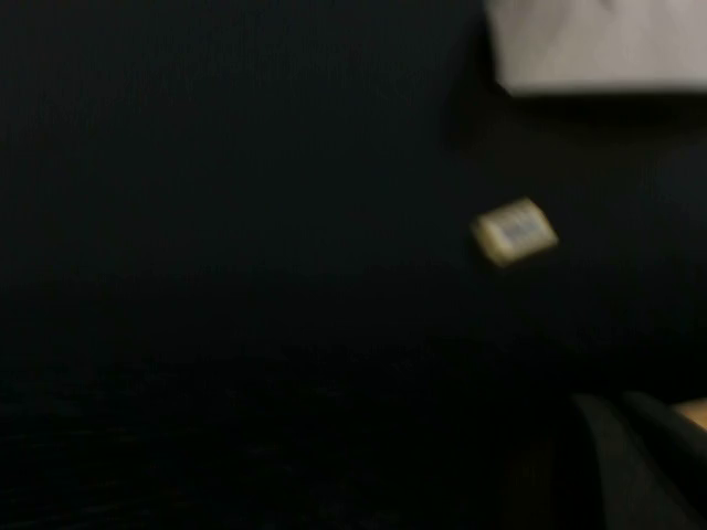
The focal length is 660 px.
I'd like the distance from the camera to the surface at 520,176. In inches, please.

approximately 15.2 in

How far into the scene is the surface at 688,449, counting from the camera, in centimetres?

approximately 9.1 cm

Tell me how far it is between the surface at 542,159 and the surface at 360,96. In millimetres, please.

approximately 113 mm

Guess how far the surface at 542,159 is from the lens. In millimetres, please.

approximately 394 mm

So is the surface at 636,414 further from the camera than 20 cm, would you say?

no

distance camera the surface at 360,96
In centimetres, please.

approximately 38.9 cm

